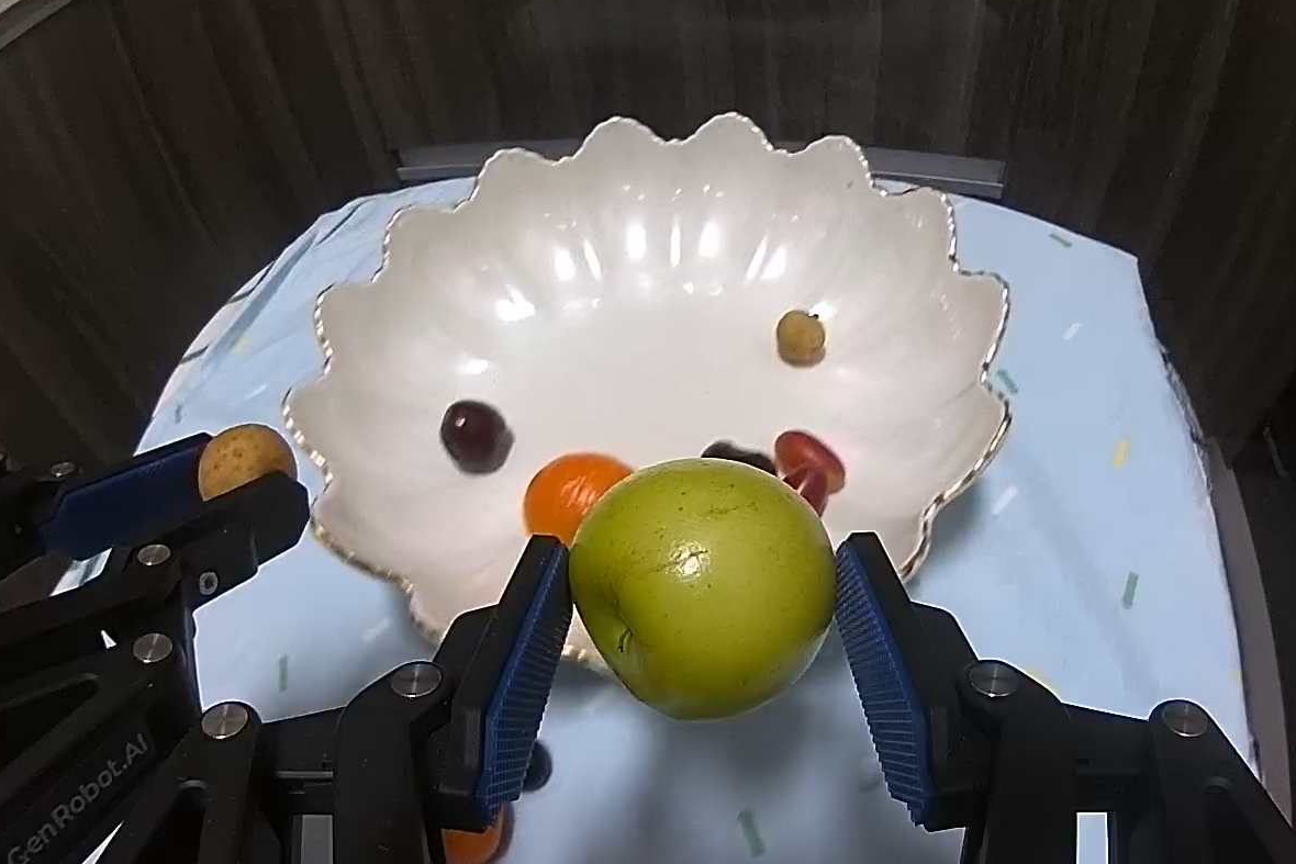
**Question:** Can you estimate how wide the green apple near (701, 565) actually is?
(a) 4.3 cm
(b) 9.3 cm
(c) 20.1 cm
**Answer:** a

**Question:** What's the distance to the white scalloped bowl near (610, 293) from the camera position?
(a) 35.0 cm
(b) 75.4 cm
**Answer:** a

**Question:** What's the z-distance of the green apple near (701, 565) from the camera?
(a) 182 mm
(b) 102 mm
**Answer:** b

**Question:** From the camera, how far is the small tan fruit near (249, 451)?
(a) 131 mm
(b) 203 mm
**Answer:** a

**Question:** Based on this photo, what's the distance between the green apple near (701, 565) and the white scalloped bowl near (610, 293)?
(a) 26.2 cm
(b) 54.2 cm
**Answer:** a

